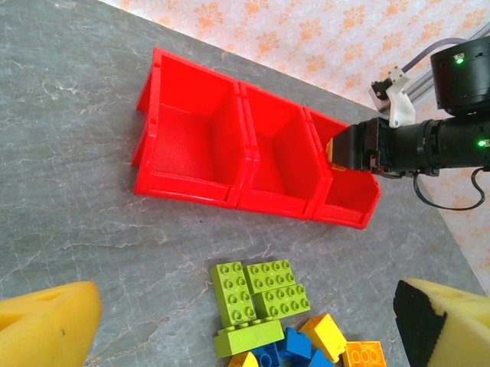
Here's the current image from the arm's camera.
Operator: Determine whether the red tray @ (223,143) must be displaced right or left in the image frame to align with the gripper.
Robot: Right
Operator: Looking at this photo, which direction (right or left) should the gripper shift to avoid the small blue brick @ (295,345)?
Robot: Left
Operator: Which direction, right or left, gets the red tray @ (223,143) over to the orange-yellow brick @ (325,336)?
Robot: Right
